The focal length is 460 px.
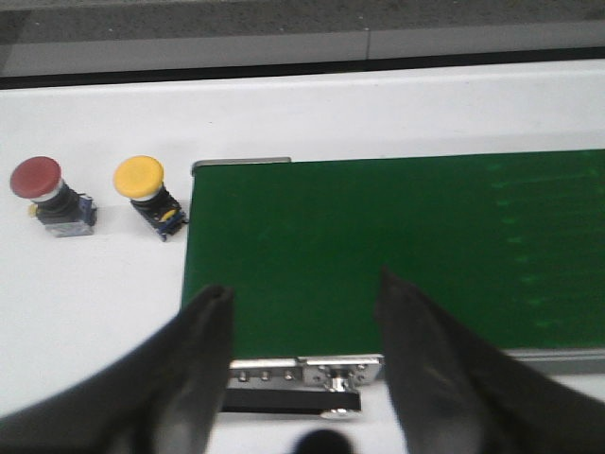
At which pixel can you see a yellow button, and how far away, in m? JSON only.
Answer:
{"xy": [143, 183], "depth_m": 0.355}

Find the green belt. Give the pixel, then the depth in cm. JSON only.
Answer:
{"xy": [397, 245], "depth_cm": 32.9}

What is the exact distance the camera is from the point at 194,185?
14.22 inches

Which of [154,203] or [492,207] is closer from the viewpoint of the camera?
[492,207]

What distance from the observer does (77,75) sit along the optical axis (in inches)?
20.30

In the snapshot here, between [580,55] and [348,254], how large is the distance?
1.285 ft

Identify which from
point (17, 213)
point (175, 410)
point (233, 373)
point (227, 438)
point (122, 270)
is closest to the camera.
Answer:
point (175, 410)

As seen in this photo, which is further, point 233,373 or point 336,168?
point 336,168

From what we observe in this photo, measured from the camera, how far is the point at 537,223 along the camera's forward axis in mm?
334

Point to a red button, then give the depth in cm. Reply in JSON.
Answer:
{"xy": [38, 183], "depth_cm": 35.8}

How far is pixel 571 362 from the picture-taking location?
0.304 meters

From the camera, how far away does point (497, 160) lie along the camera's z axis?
363 millimetres

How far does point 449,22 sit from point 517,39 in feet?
0.301

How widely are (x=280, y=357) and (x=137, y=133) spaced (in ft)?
0.969

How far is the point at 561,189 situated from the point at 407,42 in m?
0.230

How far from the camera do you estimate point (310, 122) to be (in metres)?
0.479

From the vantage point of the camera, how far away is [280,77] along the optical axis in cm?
51.5

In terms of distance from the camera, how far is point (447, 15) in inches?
17.92

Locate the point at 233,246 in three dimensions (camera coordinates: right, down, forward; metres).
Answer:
(-0.051, 0.029, 0.333)

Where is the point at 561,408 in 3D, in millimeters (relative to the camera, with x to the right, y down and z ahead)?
(37, 29, 67)
